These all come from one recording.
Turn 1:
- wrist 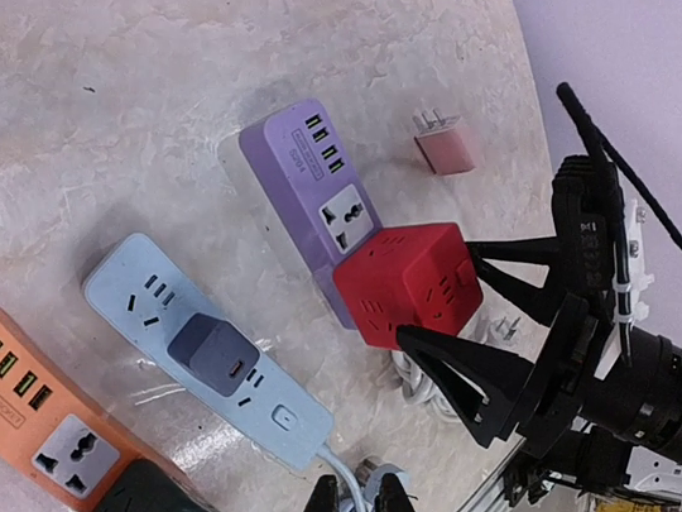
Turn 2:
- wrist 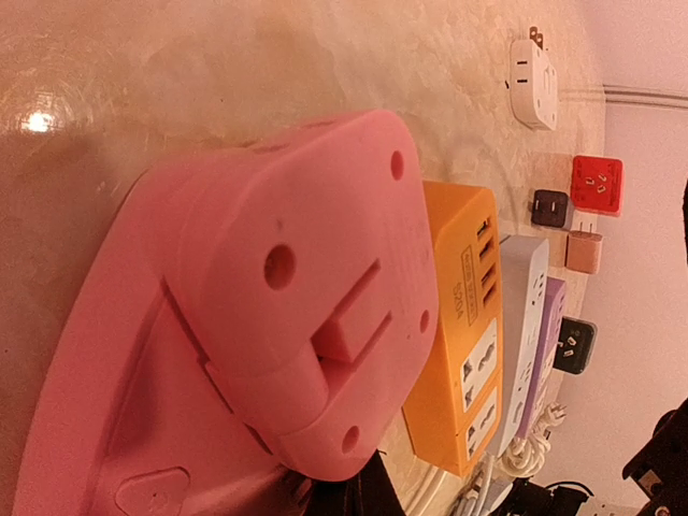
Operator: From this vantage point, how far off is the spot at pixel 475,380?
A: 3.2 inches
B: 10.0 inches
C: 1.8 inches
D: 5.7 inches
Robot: D: 5.7 inches
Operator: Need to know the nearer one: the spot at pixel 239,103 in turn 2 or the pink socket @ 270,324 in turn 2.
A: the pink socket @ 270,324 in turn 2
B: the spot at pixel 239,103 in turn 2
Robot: A: the pink socket @ 270,324 in turn 2
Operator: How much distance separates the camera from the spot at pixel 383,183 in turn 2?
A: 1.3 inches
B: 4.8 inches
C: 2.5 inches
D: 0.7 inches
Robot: C: 2.5 inches
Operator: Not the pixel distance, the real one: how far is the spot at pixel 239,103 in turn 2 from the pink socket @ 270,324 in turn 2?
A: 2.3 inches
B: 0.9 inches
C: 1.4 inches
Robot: A: 2.3 inches
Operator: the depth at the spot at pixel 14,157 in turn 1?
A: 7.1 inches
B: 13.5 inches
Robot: A: 7.1 inches
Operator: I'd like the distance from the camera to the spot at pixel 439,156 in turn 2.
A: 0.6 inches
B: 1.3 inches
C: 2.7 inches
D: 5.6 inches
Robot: D: 5.6 inches
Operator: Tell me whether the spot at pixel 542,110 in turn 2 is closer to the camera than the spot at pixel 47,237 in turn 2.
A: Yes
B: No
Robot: B: No
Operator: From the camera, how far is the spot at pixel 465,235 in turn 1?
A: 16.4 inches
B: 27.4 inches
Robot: A: 16.4 inches
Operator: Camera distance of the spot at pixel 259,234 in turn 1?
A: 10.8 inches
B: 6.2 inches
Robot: A: 10.8 inches
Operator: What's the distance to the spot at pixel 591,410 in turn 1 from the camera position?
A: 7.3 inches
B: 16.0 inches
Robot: A: 7.3 inches
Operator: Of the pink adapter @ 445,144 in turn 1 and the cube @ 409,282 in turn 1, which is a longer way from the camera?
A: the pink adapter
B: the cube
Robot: A: the pink adapter
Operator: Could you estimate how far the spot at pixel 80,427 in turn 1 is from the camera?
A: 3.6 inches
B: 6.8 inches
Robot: B: 6.8 inches
